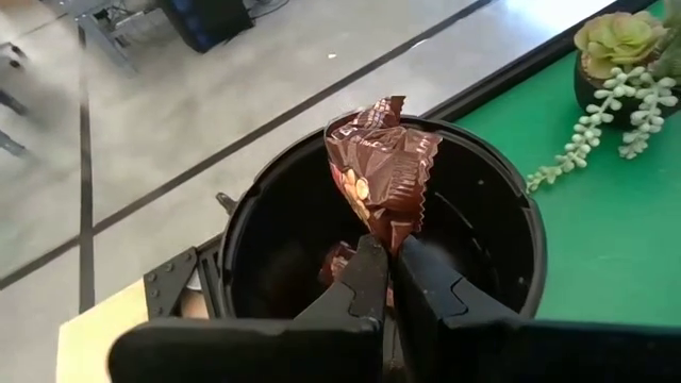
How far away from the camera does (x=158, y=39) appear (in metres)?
2.819

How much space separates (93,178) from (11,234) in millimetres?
505

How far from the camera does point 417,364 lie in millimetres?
73

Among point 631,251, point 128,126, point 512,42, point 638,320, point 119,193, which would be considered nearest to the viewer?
point 638,320

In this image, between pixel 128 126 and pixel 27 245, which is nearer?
pixel 27 245

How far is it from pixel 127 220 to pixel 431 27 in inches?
75.76

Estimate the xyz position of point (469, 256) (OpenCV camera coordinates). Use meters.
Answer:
(0.094, 0.046, 0.257)

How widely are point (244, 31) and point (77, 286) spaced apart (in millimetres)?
1952

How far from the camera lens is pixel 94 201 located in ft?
6.085

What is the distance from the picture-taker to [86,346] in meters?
0.359

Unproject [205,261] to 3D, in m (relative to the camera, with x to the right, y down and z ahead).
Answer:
(-0.148, 0.071, 0.369)

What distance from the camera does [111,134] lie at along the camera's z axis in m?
2.202

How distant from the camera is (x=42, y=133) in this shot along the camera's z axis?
2.450m

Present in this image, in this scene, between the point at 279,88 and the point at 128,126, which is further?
the point at 128,126

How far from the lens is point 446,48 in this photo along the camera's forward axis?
1.808 metres

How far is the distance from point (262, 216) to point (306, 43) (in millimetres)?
2204

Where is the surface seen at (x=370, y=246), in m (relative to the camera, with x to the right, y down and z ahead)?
(0.008, 0.014, 0.095)

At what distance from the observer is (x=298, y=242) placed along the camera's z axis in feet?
0.867

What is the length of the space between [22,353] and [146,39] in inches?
97.08

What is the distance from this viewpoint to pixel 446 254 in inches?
10.54

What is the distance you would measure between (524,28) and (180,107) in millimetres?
2014

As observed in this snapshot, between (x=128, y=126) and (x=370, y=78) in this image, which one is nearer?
(x=370, y=78)

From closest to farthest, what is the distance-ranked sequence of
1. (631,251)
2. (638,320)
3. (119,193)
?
(638,320)
(631,251)
(119,193)
